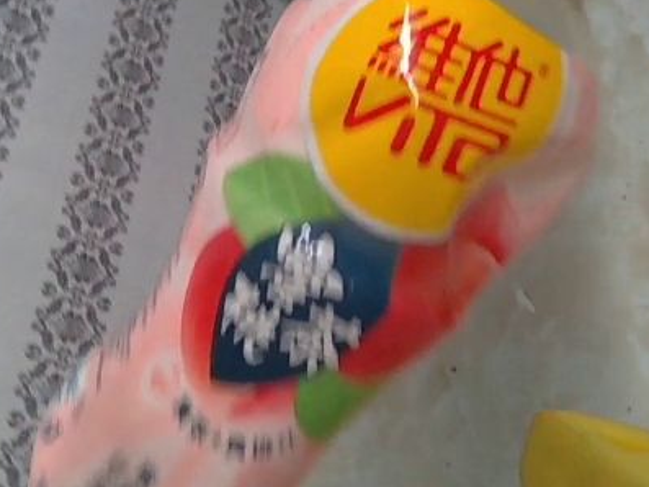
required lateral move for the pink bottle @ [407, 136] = right
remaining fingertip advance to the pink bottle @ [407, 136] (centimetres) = 2.9
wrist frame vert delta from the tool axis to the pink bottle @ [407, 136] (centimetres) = 3.7 up
